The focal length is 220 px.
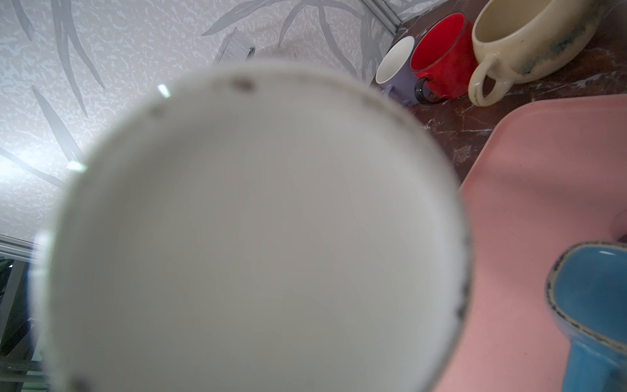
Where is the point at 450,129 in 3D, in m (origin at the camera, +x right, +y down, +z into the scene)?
(0.238, -0.104, 0.360)

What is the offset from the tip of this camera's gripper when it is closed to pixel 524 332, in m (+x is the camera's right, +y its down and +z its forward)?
(0.207, 0.067, 0.112)

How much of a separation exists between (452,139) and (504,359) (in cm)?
27.4

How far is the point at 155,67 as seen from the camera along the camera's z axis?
1.839 feet

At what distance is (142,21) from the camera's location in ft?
1.73

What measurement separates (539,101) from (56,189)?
0.98 meters

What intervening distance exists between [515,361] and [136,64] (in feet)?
2.75

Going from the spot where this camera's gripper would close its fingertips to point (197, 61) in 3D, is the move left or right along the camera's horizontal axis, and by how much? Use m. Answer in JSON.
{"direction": "left", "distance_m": 0.284}

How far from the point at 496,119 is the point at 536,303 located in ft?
0.73

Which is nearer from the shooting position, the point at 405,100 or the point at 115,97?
the point at 405,100

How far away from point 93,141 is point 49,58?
6.98 inches

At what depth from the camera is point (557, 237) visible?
21.1 centimetres

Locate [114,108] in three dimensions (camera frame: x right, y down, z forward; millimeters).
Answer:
(-485, -213, 562)

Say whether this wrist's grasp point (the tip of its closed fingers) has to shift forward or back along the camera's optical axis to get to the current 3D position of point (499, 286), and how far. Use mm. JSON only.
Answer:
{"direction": "forward", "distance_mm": 139}

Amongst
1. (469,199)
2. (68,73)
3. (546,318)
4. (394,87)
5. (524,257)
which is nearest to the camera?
(546,318)

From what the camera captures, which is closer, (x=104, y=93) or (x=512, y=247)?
(x=512, y=247)

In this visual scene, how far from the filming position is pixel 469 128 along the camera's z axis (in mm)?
334

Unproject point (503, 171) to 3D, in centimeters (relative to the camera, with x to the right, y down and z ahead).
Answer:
(24.3, -3.1, 27.0)

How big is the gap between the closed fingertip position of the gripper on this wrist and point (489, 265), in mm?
259

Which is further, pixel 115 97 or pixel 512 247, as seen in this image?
pixel 115 97

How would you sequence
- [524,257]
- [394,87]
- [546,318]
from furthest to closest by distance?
[394,87]
[524,257]
[546,318]

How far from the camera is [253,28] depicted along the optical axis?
59.7 centimetres

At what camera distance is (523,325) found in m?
0.21

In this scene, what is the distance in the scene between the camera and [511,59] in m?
0.25

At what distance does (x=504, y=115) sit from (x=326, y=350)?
1.247ft

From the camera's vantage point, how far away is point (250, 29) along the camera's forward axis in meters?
0.59

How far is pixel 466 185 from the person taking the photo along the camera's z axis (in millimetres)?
296
